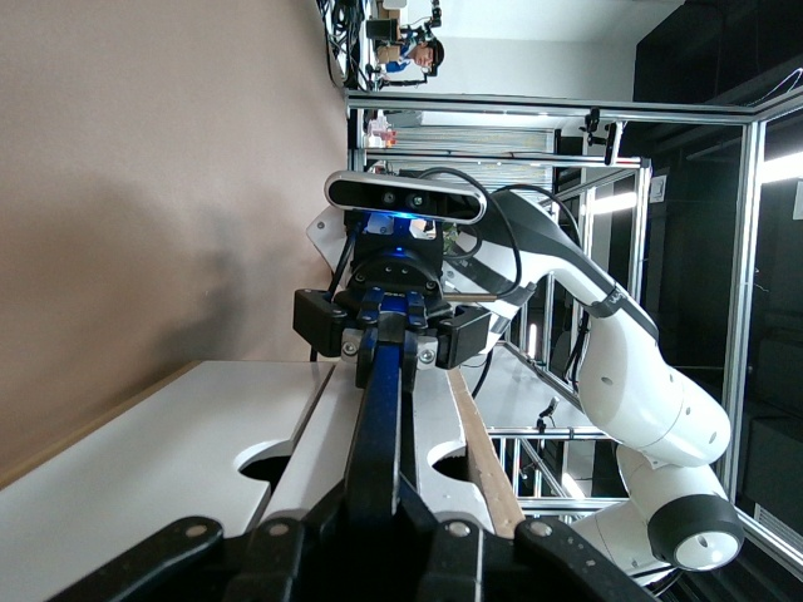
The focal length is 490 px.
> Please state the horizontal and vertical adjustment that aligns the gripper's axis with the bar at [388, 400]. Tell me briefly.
Go 0.004 m to the right and 0.027 m up.
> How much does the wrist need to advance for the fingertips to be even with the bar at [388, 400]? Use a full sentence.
Along the gripper's pointing direction, the bar at [388, 400] lies ahead of the fingertips by 0.016 m.
